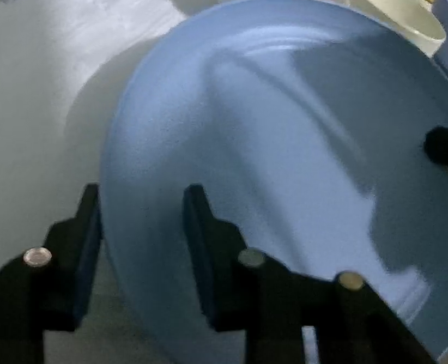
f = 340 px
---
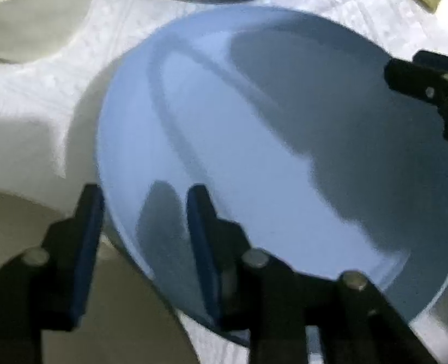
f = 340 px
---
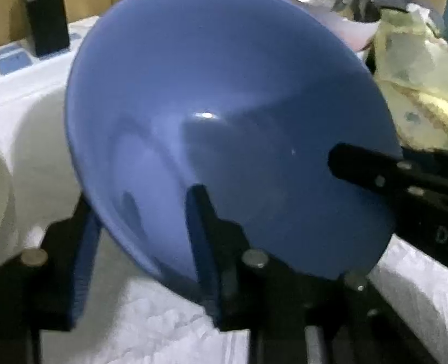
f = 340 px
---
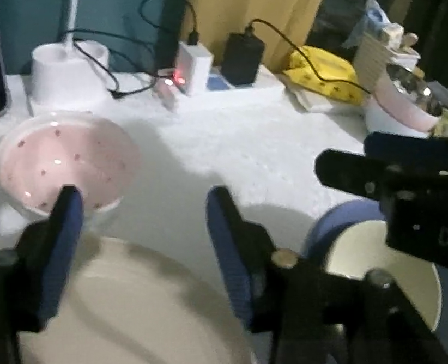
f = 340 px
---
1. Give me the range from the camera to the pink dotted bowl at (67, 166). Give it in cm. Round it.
about 30 cm
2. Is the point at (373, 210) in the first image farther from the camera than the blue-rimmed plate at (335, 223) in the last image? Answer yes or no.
no
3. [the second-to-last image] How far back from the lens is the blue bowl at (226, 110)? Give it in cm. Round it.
about 22 cm
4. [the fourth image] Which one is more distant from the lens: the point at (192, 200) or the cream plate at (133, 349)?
the point at (192, 200)
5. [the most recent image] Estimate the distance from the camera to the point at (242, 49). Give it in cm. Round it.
about 42 cm
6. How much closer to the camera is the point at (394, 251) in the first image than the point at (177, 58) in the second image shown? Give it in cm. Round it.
3 cm
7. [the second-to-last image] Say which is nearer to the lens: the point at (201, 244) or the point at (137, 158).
the point at (201, 244)
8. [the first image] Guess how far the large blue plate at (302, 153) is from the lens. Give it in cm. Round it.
about 16 cm
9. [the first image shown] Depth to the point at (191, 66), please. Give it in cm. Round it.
about 15 cm
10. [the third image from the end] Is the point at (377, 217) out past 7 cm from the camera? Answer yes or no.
yes
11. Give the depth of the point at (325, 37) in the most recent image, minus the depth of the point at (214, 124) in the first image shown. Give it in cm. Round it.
74 cm
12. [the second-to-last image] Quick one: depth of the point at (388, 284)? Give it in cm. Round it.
about 21 cm
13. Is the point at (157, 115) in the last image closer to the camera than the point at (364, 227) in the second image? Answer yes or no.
no
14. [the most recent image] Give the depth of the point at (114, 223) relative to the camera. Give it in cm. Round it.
about 28 cm
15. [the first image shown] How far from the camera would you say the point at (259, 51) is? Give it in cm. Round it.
about 17 cm
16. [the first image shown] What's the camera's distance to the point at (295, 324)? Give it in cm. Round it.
about 7 cm
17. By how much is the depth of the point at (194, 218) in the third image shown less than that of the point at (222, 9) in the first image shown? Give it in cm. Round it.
4 cm
